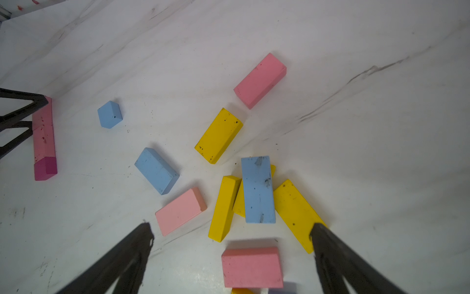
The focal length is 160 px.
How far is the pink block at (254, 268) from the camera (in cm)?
16.6
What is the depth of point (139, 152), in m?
0.249
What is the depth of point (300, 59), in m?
0.203
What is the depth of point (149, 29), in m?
0.282
